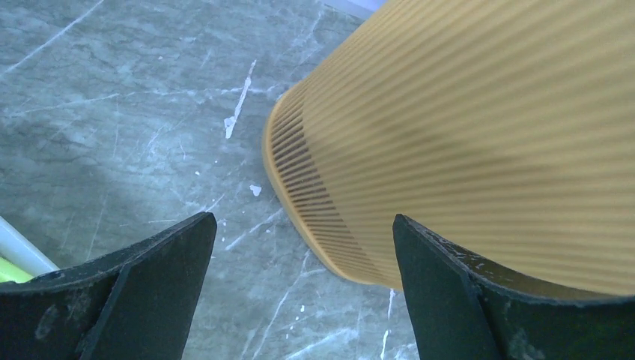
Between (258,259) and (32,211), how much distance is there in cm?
21.2

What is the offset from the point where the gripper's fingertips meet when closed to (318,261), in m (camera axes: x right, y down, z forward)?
(0.008, 0.070, 0.206)

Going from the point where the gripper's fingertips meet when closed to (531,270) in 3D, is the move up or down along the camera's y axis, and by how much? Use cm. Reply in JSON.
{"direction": "down", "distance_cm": 2.7}

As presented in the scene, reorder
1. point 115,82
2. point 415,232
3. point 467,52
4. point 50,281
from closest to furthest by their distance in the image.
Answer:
1. point 50,281
2. point 415,232
3. point 467,52
4. point 115,82

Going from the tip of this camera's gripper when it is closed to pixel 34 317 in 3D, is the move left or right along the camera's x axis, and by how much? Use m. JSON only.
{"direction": "left", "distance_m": 0.042}

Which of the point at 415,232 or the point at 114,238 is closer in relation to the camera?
the point at 415,232

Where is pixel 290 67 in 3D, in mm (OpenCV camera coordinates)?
(-31, -140, 396)

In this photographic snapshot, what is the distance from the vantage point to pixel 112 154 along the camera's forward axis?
12.64 inches

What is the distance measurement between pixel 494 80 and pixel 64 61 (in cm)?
39.2

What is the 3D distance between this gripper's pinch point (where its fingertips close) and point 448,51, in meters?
0.103

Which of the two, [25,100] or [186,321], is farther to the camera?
[25,100]

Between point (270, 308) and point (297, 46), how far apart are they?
0.310m

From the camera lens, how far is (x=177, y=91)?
0.352 metres

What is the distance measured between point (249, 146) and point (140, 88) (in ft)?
0.425

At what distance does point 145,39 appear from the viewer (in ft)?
1.162

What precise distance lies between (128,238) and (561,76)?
1.137ft

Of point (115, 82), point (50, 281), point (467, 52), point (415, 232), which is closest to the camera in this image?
point (50, 281)

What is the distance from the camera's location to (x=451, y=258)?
0.092 meters

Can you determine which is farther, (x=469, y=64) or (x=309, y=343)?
(x=309, y=343)

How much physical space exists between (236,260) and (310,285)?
0.083m

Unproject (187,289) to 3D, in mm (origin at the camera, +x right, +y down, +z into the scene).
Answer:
(-48, 40, 119)

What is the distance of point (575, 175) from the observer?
131 mm

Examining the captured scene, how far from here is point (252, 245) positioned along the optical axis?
340 millimetres

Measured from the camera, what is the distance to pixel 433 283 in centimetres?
9.8

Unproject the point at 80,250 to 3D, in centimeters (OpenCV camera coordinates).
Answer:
(-21.9, 6.4, 29.7)

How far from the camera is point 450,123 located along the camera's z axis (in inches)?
6.29

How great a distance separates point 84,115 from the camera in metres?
0.322
